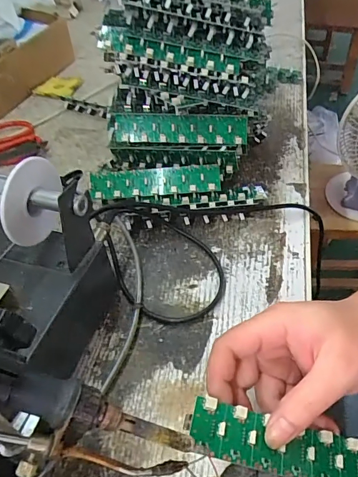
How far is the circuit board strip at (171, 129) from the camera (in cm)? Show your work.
Edge pixels: (111, 128), (248, 131)
Actual span ≈ 14.5 cm
Span in pixels = √((248 − 111)² + (131 − 128)²) = 137 px
Focal length ≈ 400 px
Distance from the camera = focal length × actual span / span in pixels = 400 × 14.5 / 137 = 42.3 cm
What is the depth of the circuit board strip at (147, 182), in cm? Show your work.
Edge pixels: (89, 186), (221, 179)
Actual span ≈ 14.0 cm
Span in pixels = √((221 − 89)² + (186 − 179)²) = 132 px
Distance from the camera = focal length × actual span / span in pixels = 400 × 14.0 / 132 = 42.4 cm
